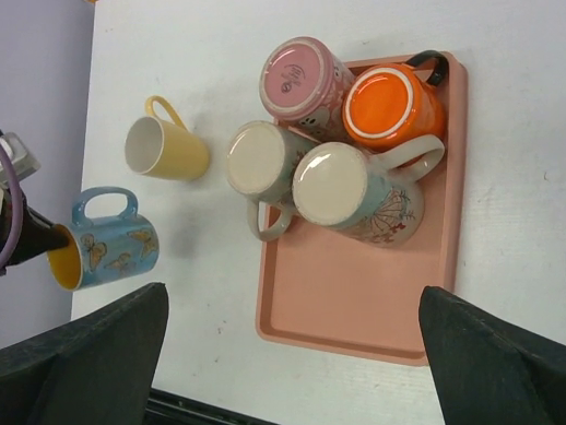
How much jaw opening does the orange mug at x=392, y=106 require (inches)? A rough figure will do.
Approximately 4 in
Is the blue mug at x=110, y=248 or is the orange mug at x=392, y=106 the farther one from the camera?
The blue mug
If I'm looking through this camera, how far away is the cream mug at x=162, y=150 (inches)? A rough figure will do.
Approximately 22 in
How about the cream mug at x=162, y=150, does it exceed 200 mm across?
No
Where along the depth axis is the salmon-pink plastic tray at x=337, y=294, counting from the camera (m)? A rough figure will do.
Approximately 0.52 m
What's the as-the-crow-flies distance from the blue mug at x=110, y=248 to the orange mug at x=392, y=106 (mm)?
Approximately 371 mm
